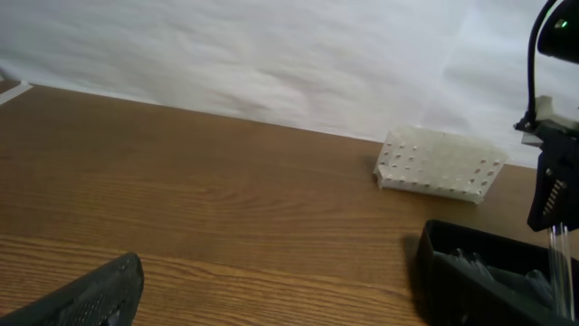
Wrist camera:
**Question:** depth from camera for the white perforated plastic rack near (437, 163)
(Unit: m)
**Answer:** It's roughly 0.462 m from the lens.

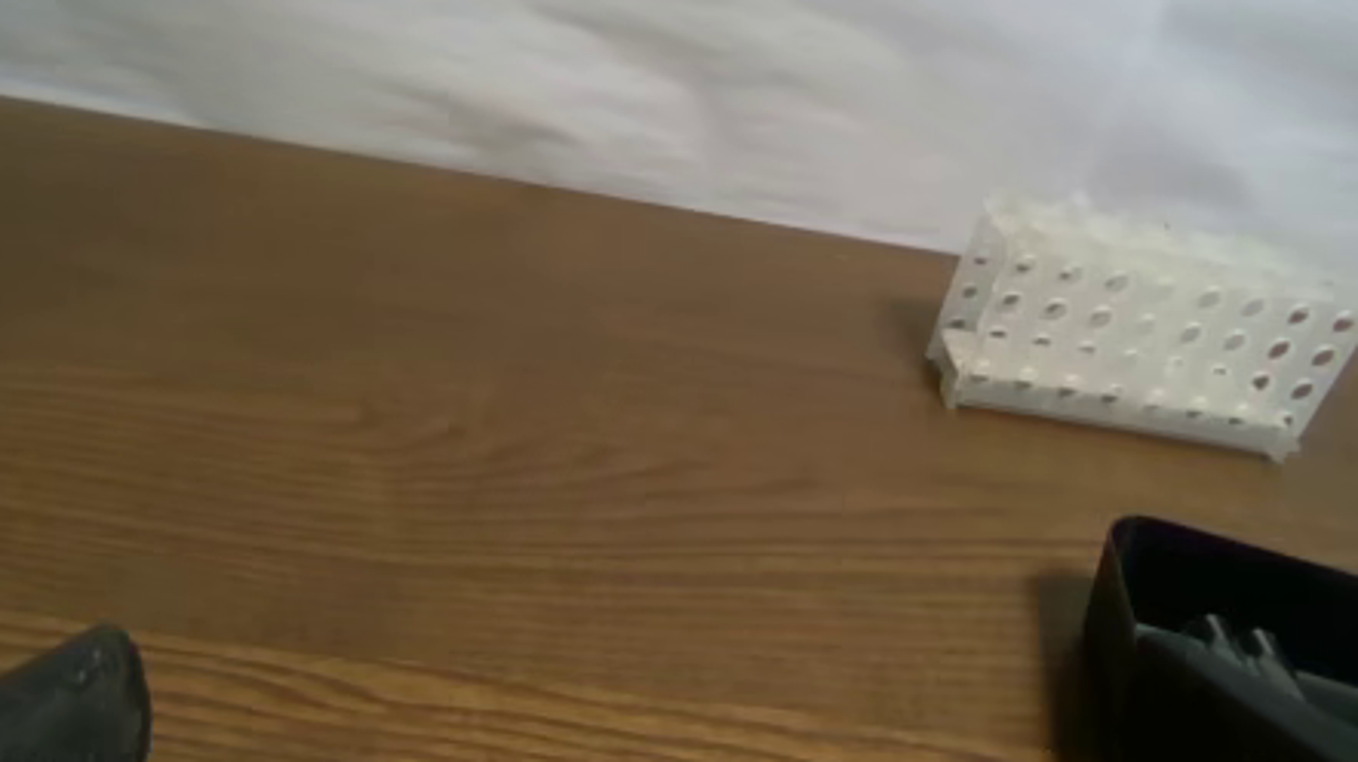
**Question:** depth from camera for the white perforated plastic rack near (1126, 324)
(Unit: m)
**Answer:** It's roughly 0.463 m from the lens.

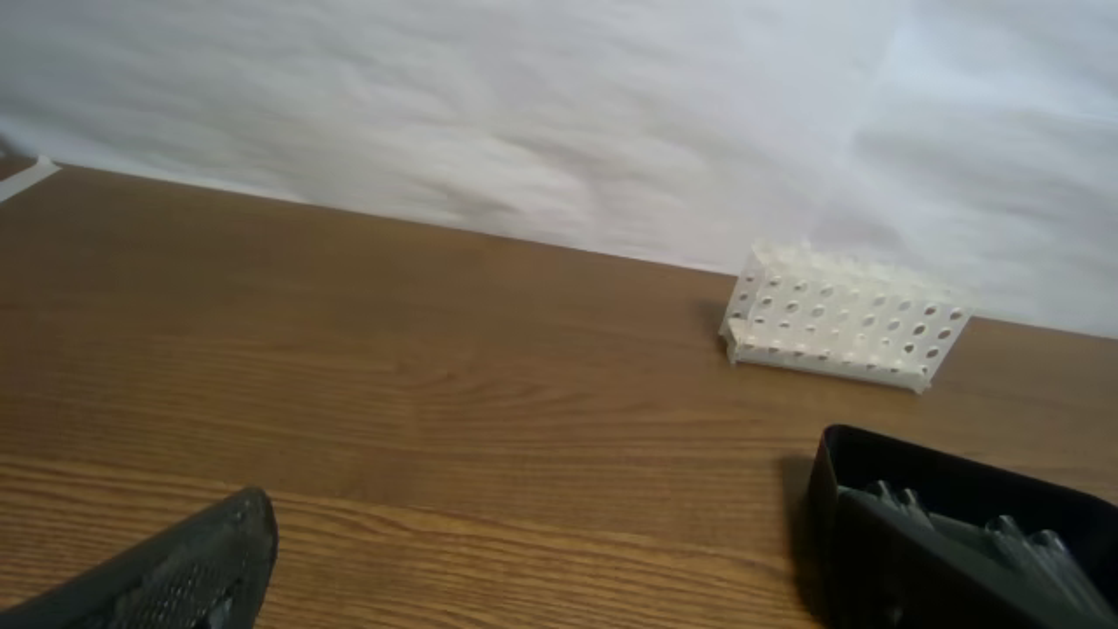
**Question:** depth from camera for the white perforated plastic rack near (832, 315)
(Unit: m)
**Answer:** It's roughly 0.463 m from the lens.

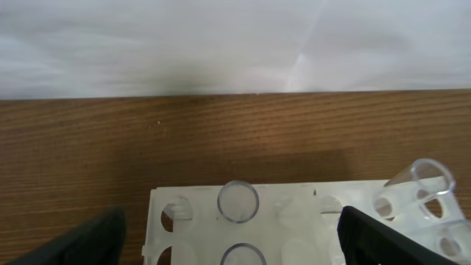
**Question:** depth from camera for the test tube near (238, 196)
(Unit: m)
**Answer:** It's roughly 0.134 m from the lens.

